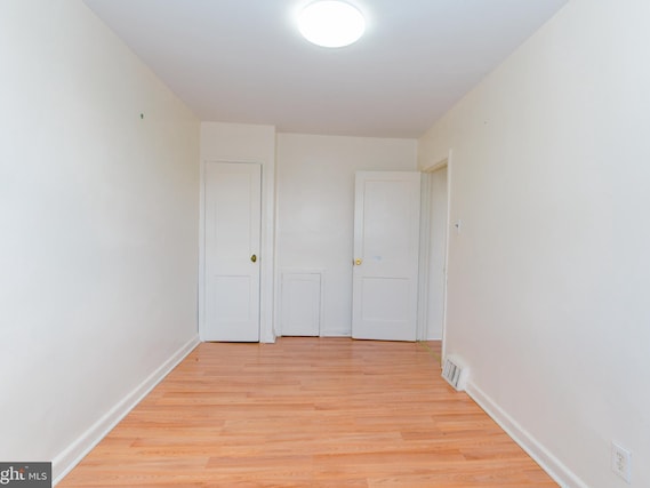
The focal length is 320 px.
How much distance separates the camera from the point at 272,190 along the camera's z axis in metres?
3.53

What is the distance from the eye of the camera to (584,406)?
4.64 ft

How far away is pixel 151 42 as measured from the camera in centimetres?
202

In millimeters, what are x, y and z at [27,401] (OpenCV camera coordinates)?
(-1270, 675, 1423)

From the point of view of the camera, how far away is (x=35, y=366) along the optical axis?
1.46m

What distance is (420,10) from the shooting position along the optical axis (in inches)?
63.2

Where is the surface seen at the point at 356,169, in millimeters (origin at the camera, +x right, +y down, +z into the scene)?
(390, -895, 3822)

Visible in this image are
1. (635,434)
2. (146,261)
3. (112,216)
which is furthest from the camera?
(146,261)

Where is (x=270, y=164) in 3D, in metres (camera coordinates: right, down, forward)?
(-0.59, -0.87, 3.49)

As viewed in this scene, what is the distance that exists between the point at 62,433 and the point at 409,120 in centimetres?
341

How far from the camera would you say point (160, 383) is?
259 centimetres

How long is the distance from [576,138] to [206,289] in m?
3.39

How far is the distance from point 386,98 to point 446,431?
2.51m

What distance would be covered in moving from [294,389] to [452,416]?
1182mm

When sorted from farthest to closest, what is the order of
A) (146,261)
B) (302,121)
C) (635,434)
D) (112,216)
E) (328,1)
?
1. (302,121)
2. (146,261)
3. (112,216)
4. (328,1)
5. (635,434)

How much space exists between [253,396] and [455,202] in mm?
2285

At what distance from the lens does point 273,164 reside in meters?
3.51

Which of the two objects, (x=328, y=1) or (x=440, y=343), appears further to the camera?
(x=440, y=343)

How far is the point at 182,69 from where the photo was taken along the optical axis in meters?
2.33

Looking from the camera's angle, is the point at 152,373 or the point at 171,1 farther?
the point at 152,373

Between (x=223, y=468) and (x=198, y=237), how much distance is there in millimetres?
2335

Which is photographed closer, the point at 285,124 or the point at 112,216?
the point at 112,216

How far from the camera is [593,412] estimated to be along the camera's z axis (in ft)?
4.48
